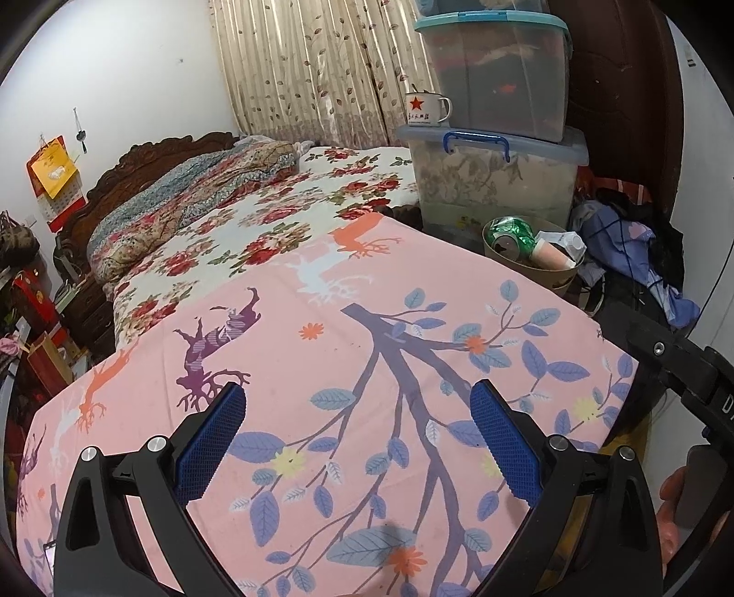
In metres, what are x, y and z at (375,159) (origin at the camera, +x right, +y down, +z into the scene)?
(0.075, -0.717, 1.214)

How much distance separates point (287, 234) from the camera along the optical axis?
79.9 cm

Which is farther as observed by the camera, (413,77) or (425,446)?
(413,77)

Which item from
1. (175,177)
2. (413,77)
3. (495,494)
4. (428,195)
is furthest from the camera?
(175,177)

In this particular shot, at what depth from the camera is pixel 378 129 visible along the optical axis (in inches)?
51.94

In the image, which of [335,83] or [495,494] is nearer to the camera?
[495,494]

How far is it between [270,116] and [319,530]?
7.454ft

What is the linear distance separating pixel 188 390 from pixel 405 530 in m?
0.308

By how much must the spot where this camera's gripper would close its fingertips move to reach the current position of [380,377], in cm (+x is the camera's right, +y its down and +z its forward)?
(2.2, 3.8, 16.0)

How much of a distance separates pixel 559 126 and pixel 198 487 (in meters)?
0.749

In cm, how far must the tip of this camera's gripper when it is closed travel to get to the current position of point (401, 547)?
15.8

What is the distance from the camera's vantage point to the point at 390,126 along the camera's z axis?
126.2 cm

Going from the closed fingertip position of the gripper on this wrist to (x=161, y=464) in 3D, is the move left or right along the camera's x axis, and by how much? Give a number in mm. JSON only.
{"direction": "left", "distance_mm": 55}

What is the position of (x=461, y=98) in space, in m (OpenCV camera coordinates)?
(0.240, -0.498, 0.499)

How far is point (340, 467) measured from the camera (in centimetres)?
22.2

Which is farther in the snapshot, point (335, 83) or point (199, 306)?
point (335, 83)

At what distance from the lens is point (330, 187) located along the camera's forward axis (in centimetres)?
108.9

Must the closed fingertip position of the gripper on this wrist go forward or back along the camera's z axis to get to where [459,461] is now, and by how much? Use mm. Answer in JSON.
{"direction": "forward", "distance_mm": 77}

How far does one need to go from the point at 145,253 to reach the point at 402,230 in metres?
1.220

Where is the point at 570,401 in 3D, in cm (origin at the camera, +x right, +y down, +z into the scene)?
(21.6, 9.5, 21.7)

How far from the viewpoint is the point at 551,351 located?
0.879ft

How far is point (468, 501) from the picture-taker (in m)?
0.178

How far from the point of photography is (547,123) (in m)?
0.413

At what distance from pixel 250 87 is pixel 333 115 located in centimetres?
90.5

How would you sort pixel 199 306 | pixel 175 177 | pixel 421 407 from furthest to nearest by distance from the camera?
pixel 175 177 → pixel 199 306 → pixel 421 407

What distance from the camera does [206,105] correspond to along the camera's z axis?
1.661 m

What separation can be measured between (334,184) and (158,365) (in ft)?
3.274
